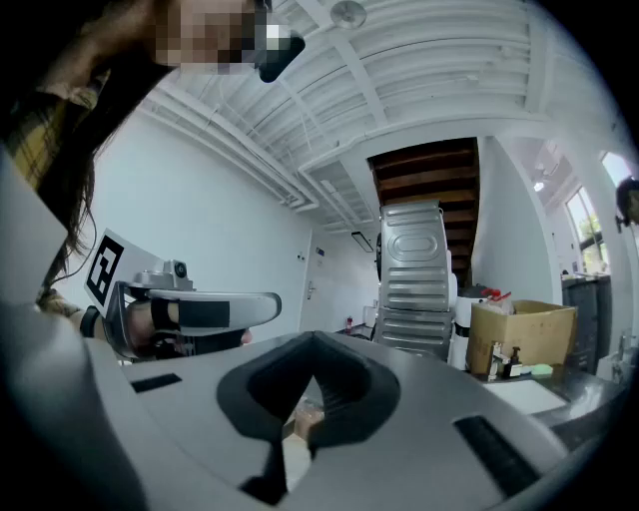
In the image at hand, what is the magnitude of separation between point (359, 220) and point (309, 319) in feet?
6.61

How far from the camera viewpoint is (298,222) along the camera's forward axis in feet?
8.22

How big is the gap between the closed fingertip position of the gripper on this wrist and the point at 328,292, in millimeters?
3131

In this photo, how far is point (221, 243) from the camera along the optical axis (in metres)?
1.46

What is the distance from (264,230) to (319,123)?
1.43 meters

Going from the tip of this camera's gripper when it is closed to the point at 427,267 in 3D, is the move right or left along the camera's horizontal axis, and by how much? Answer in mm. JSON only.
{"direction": "right", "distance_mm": 754}

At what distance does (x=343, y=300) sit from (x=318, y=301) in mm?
1112

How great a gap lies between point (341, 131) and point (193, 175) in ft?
5.38

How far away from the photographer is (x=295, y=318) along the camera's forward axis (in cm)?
228.2

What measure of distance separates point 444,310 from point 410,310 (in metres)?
0.22

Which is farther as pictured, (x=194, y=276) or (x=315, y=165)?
(x=315, y=165)

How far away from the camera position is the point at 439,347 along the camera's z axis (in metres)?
0.70

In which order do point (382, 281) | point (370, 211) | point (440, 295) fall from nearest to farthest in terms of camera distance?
point (440, 295), point (382, 281), point (370, 211)

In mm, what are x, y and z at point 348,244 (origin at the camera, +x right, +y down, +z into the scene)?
(847, -343, 4051)

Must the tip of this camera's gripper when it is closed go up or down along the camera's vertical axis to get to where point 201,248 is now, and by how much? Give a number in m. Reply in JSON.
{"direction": "up", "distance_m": 0.139}

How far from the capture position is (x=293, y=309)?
226.6cm

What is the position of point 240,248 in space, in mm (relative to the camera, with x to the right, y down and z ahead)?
(-911, -100, 1643)

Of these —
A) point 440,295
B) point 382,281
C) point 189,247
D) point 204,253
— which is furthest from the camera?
point 204,253

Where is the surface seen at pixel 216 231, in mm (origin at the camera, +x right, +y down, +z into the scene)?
(-1085, -273, 1415)

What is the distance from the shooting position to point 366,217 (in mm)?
2720

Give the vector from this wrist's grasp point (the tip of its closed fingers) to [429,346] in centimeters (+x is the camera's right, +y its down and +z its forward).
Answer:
(72.1, 52.4, 63.7)

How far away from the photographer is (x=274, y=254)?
2052 millimetres

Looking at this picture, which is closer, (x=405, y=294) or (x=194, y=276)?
(x=405, y=294)

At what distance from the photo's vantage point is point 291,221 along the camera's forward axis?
2361 millimetres

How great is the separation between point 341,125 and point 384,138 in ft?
1.57

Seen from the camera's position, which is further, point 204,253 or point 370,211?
point 370,211

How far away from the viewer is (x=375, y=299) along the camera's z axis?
4.38 m
